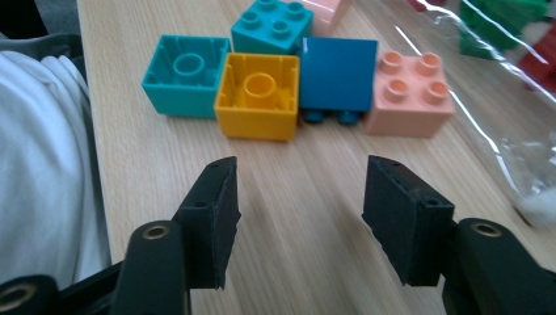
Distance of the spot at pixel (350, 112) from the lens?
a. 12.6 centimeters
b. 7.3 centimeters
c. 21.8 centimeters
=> a. 12.6 centimeters
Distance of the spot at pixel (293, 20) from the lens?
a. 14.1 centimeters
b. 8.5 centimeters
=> a. 14.1 centimeters
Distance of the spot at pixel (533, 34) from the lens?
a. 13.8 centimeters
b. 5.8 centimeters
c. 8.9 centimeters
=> a. 13.8 centimeters
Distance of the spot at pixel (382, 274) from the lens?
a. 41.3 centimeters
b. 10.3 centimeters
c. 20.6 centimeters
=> b. 10.3 centimeters
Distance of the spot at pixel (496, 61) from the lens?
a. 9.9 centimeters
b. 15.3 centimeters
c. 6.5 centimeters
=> b. 15.3 centimeters
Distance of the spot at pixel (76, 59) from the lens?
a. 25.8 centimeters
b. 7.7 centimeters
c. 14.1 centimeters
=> a. 25.8 centimeters
